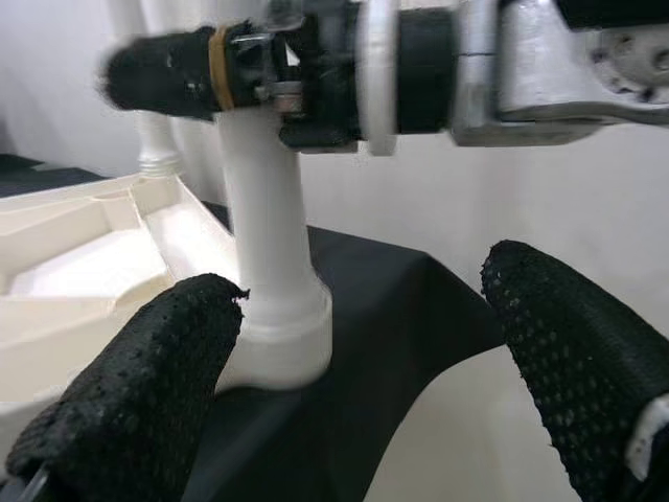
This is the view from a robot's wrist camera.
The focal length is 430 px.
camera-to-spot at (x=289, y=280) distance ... 24.1 centimetres.
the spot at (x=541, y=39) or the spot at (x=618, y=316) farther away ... The spot at (x=541, y=39).
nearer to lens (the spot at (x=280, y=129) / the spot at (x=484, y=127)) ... The spot at (x=484, y=127).
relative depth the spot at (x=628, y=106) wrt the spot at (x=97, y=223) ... -26.8 centimetres.
